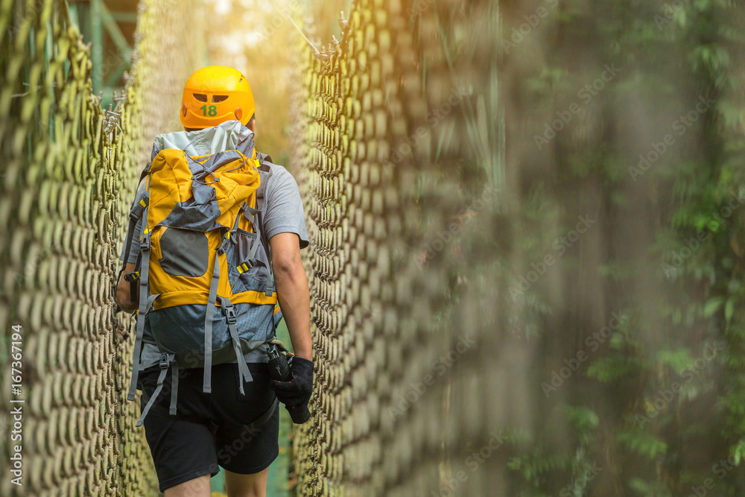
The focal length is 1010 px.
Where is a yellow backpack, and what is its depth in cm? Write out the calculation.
Position in the image: (200, 265)
Endpoints: (173, 413), (207, 156)
Size in the image = √((207 − 173)² + (413 − 156)²) = 259 px
Real size ≈ 67.2 cm
Distance from the camera = focal length × real size / size in the image = 1010 × 67.2 / 259 = 262.1 cm
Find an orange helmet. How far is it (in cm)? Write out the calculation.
Position in the image: (216, 97)
Endpoints: (181, 106), (250, 89)
Size in the image = √((250 − 181)² + (106 − 89)²) = 71 px
Real size ≈ 20.1 cm
Distance from the camera = focal length × real size / size in the image = 1010 × 20.1 / 71 = 285.9 cm
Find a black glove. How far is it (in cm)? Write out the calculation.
Position in the image: (296, 390)
Endpoints: (293, 422), (299, 357)
Size in the image = √((299 − 293)² + (422 − 357)²) = 65 px
Real size ≈ 17.6 cm
Distance from the camera = focal length × real size / size in the image = 1010 × 17.6 / 65 = 273.5 cm
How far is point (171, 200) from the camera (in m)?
2.60
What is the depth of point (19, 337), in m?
2.11
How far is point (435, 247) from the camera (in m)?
2.00
